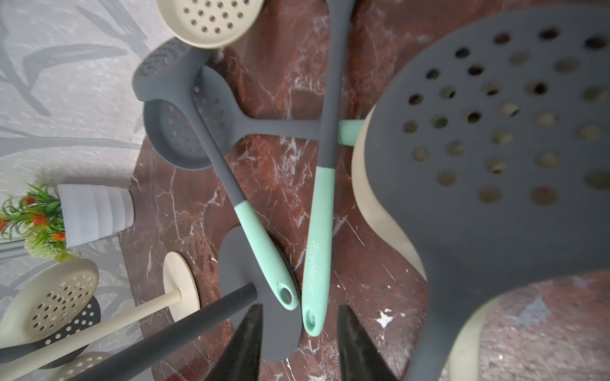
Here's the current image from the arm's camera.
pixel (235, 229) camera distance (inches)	9.8
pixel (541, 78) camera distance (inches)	2.9
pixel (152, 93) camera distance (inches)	8.5
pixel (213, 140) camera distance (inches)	8.3
